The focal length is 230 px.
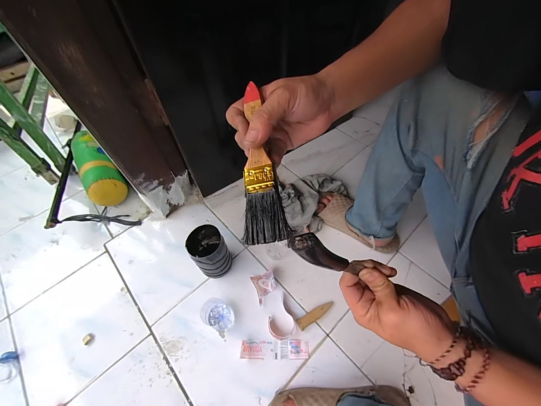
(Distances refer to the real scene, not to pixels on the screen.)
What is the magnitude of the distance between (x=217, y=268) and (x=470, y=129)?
0.542 metres

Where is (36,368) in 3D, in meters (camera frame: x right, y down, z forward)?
(-0.570, 0.402, 0.569)

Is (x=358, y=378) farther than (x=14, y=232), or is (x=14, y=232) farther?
(x=14, y=232)

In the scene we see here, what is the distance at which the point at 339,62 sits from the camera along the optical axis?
25.8 centimetres

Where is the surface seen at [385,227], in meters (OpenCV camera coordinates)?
(0.280, 0.060, 0.571)

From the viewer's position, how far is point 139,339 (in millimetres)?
579

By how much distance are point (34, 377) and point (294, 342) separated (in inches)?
24.63

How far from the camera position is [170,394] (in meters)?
0.522

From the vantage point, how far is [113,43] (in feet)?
1.357

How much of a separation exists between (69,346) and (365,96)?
852 millimetres

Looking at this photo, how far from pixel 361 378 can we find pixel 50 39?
0.829 m

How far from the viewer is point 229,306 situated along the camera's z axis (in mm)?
583

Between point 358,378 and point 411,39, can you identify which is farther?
point 358,378

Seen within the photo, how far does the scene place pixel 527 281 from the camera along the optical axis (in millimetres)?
190

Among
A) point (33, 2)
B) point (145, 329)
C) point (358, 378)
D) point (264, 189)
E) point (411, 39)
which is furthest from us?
point (145, 329)

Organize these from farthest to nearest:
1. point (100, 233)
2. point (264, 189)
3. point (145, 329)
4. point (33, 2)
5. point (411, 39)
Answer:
point (100, 233)
point (145, 329)
point (33, 2)
point (411, 39)
point (264, 189)

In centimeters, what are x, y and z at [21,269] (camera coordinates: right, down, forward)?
(-75.4, 20.3, 70.8)

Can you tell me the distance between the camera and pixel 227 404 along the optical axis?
47.8 centimetres

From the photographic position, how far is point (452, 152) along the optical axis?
35.4 cm

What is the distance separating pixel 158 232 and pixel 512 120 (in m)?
0.796

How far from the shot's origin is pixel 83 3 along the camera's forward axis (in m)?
0.356

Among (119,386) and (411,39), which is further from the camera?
(119,386)

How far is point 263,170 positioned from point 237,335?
1.567ft
